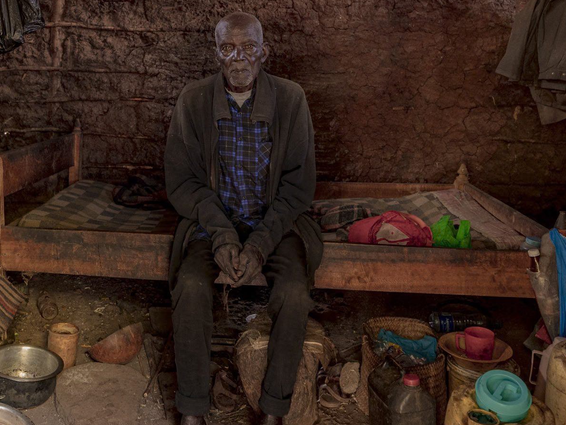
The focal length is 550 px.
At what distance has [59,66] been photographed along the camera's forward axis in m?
4.12

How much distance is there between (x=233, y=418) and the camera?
9.40 feet

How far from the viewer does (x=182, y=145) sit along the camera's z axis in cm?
291

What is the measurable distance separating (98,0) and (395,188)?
280cm

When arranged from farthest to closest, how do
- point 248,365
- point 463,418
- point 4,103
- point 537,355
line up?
point 4,103, point 537,355, point 248,365, point 463,418

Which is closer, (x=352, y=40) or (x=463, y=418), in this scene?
(x=463, y=418)

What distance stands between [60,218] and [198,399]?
57.6 inches

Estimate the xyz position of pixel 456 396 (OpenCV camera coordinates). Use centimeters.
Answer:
(64, 68, 234)

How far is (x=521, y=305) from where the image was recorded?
4433mm

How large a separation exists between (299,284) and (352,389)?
83 centimetres

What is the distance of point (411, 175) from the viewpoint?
4.68 meters

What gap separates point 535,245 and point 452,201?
119 cm

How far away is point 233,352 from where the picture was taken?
10.4ft

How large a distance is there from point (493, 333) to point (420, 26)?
2.45 meters

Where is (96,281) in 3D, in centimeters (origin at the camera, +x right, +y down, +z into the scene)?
(-140, 51, 402)

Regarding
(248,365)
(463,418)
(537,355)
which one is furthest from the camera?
(537,355)

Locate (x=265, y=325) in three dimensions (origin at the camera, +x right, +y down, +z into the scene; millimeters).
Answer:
(-111, 568, 2954)

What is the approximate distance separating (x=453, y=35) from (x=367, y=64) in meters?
0.69

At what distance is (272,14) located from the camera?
4.20m

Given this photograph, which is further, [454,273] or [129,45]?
[129,45]

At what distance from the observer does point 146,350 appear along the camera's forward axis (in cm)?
328

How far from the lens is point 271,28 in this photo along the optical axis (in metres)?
4.23

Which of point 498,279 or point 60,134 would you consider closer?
point 498,279
